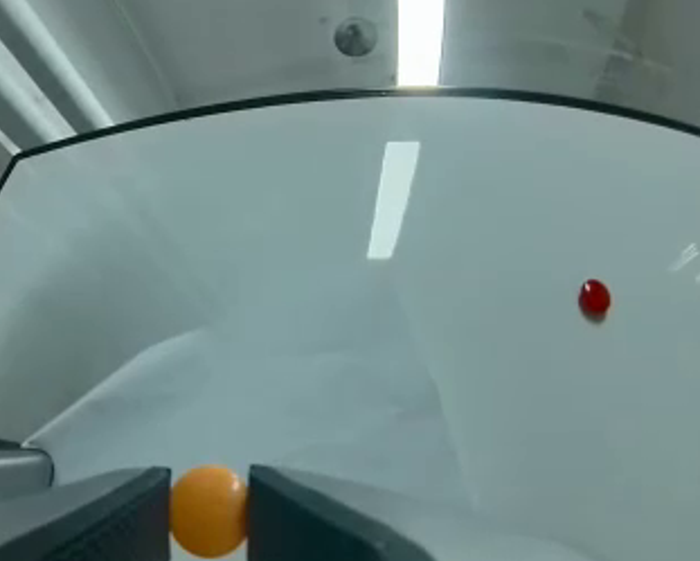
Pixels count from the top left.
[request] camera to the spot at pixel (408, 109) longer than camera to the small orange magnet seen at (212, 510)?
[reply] yes
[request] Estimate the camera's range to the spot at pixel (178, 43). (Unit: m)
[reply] It's about 1.524 metres away.
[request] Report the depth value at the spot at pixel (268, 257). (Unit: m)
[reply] It's 0.313 metres away.
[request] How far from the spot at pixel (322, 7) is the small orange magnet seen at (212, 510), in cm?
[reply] It comes to 210.1 centimetres.
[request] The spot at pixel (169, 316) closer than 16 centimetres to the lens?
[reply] no
